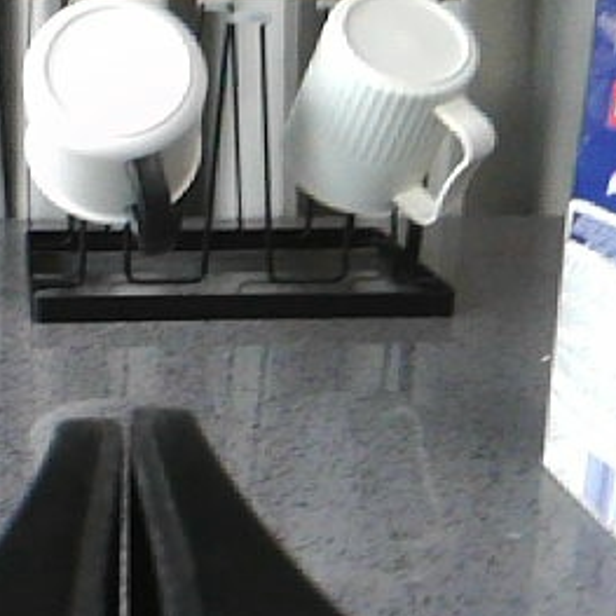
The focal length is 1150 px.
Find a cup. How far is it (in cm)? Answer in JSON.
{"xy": [375, 108], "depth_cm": 55.4}
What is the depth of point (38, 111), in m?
0.54
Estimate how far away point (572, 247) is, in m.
0.43
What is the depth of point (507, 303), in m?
0.63
